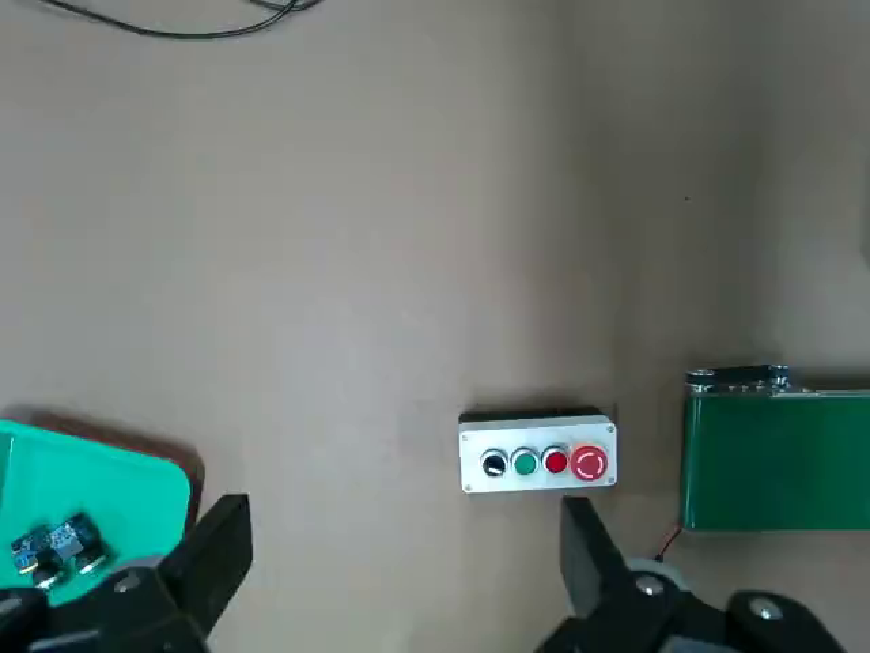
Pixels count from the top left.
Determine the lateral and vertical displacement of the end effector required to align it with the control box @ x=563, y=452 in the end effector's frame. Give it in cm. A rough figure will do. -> You'd move 14cm right and 13cm down.
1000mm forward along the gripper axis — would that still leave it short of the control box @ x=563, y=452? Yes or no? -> no
